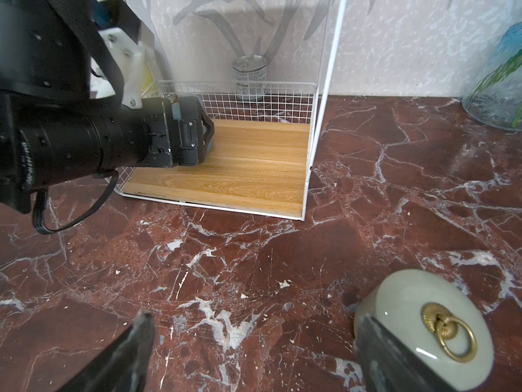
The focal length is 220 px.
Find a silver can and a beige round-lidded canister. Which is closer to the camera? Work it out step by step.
Silver can: pixel (249, 66), depth: about 46.0 cm
Beige round-lidded canister: pixel (428, 313), depth: about 15.6 cm
Compare the depths: 15.6 < 46.0
Closer to the camera: beige round-lidded canister
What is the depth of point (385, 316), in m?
0.166
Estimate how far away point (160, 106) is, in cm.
21.9
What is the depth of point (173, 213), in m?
0.340
